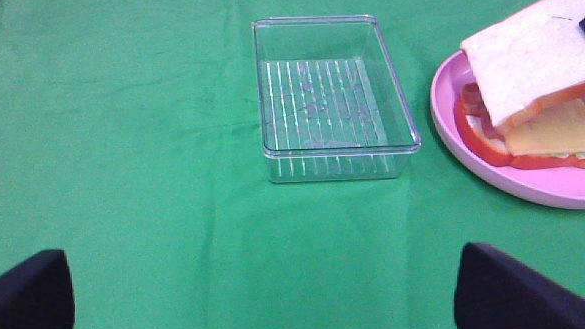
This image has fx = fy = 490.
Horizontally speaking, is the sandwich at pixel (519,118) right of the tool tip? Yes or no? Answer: yes
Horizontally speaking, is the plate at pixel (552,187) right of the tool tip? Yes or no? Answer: yes
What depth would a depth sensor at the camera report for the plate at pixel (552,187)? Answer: 43.8 cm
